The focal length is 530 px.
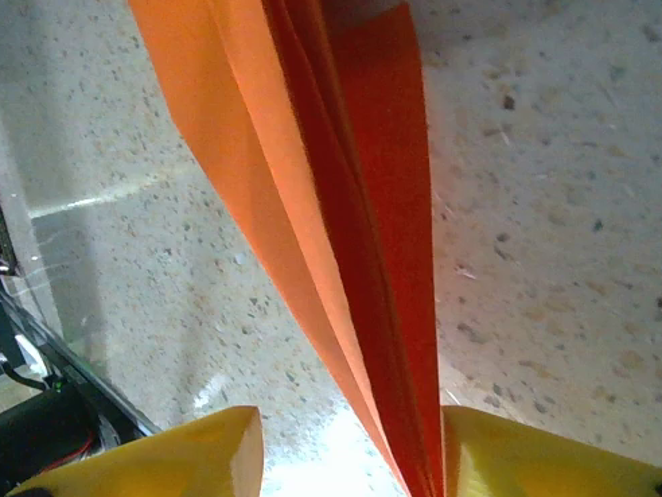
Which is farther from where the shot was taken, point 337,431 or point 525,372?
point 337,431

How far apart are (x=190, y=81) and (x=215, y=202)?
37mm

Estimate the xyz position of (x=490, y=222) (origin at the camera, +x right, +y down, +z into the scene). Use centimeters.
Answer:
(2.7, -0.4, 8.8)

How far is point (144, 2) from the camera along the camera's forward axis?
0.446 feet

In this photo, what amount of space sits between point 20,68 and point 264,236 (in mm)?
199

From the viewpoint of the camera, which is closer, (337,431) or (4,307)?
(337,431)

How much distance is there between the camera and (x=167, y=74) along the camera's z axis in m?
0.141

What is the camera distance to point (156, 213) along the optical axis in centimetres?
19.3

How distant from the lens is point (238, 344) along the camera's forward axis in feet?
0.596

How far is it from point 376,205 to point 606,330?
4.3 cm

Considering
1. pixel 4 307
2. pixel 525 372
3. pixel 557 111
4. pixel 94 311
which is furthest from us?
pixel 4 307

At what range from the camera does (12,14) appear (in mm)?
232

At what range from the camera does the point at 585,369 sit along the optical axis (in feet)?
0.280

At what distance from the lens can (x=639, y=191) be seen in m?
0.069

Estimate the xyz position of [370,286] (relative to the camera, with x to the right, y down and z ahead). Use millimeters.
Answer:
(7, 6, 89)

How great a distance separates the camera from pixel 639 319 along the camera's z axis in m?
0.076

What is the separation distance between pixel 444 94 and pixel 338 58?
0.022 meters

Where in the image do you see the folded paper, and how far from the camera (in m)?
(312, 178), 0.088 m
